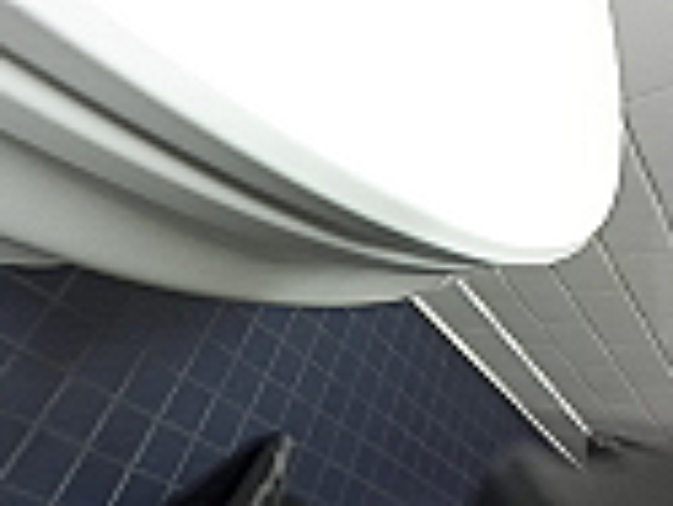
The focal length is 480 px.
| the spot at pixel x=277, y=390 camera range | 65cm. |
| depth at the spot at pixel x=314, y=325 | 71cm. |
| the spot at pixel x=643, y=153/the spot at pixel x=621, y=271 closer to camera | The spot at pixel x=643, y=153. |
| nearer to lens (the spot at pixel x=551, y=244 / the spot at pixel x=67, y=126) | The spot at pixel x=67, y=126. |
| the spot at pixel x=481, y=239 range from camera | 14cm. |
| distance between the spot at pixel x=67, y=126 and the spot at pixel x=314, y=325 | 64cm. |
